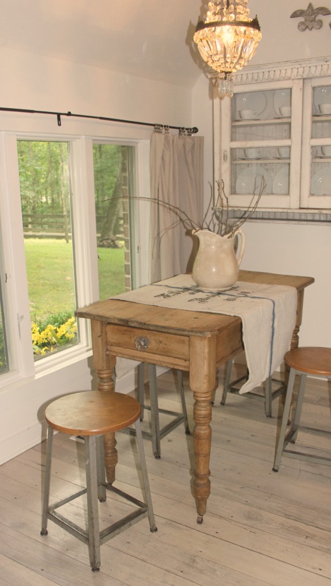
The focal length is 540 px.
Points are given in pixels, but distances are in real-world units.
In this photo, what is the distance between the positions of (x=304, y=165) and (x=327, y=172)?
0.55 ft

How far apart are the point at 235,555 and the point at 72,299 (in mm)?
1887

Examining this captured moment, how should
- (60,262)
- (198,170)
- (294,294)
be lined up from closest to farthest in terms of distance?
(294,294) → (60,262) → (198,170)

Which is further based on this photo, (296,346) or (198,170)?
(198,170)

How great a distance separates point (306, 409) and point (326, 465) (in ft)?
2.52

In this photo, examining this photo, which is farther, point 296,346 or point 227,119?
point 227,119

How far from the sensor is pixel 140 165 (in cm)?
383

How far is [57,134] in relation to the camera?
304cm

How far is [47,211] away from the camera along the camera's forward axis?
322 cm

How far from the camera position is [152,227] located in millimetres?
3793

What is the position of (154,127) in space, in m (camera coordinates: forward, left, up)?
(3.78, 0.08, 1.16)

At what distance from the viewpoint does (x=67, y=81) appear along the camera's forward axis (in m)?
3.05

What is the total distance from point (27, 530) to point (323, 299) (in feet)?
8.47

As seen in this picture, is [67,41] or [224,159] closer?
[67,41]

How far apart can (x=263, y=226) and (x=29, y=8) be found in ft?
7.29

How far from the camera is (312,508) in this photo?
2.49m

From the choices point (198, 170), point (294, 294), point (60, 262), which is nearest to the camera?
point (294, 294)

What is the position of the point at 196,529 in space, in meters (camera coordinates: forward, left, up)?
(2.35, -0.13, -1.03)

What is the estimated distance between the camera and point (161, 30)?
11.3 ft

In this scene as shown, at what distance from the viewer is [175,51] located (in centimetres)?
370

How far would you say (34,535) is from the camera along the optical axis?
233cm

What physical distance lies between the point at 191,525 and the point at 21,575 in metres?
0.73

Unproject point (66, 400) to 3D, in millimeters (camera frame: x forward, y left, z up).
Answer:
(2236, 409, -443)
